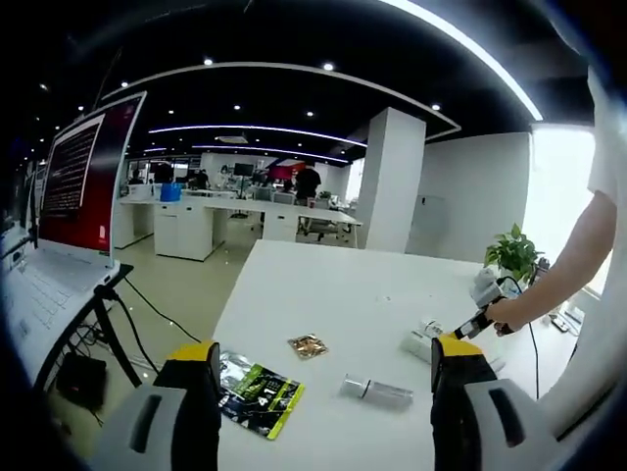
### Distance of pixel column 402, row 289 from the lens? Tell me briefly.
Around 0.727 m.

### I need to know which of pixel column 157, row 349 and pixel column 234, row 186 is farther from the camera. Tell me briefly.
Pixel column 234, row 186 is further away.

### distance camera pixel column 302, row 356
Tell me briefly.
Depth: 0.356 m.

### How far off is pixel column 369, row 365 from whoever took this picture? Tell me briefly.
It's roughly 0.350 m from the lens.

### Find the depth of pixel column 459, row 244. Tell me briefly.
The depth is 2.591 m.

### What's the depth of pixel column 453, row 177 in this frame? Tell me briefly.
The camera is 2.754 m from pixel column 453, row 177.

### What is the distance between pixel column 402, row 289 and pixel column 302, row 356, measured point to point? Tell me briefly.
Approximately 0.504 m.

